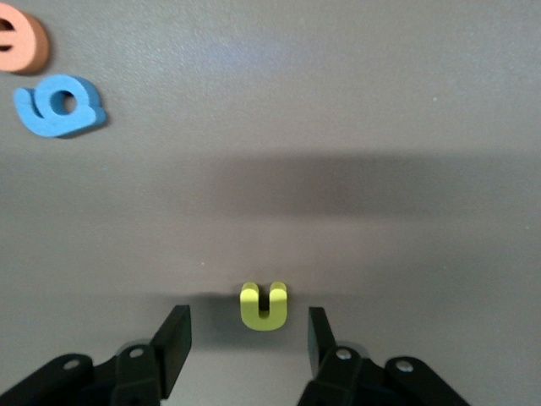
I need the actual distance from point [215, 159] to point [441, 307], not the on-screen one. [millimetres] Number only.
141

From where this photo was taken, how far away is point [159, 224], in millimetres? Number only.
164

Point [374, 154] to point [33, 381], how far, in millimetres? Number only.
154

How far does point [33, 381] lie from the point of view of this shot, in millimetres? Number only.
99

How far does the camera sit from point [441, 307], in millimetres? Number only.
173

